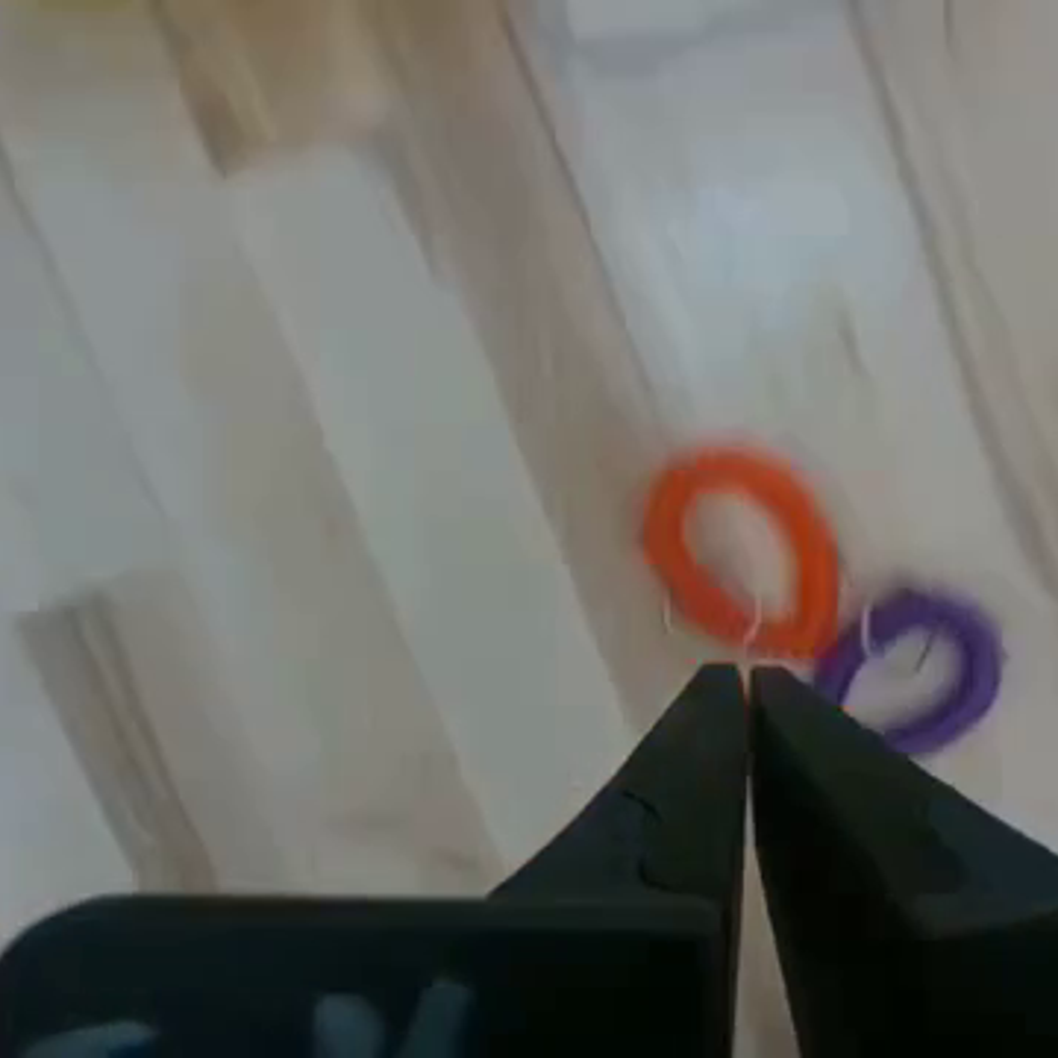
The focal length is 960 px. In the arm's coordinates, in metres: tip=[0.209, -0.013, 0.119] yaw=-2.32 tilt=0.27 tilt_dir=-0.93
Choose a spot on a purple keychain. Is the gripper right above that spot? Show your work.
Purple keychain: at (915, 662)
Going straight down, the gripper lands at: (671, 563)
Offset right in the picture: about 0.063 m
Offset up in the picture: about -0.027 m
Picture right, in the arm's axes = (cos(yaw), sin(yaw)) = (cos(-2.32), sin(-2.32)) = (-0.681, -0.732)
Picture up, in the arm's axes = (-sin(yaw), cos(yaw)) = (0.732, -0.681)
Move = offset right * picture right + offset up * picture up = 0.063 * (-0.681, -0.732) + (-0.027) * (0.732, -0.681) = (-0.063, -0.028) m
New position = tip + move = (0.209, -0.013) + (-0.063, -0.028) = (0.146, -0.041) m
Length of the move = sqrt((-0.063)^2 + (-0.028)^2) = 0.069 m
Lined up (within 0.02 m)? 0.069 >= 0.02, so no
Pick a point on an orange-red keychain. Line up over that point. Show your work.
Orange-red keychain: at (742, 551)
Going straight down, the gripper lands at: (671, 563)
Offset right in the picture: about 0.018 m
Offset up in the picture: about 0.002 m
Picture right, in the arm's axes = (cos(yaw), sin(yaw)) = (cos(-2.32), sin(-2.32)) = (-0.681, -0.732)
Picture up, in the arm's axes = (-sin(yaw), cos(yaw)) = (0.732, -0.681)
Move = offset right * picture right + offset up * picture up = 0.018 * (-0.681, -0.732) + 0.002 * (0.732, -0.681) = (-0.011, -0.015) m
New position = tip + move = (0.209, -0.013) + (-0.011, -0.015) = (0.198, -0.028) m
Length of the move = sqrt((-0.011)^2 + (-0.015)^2) = 0.019 m
Lined up before moving (within 0.02 m)? 0.019 < 0.02, so yes
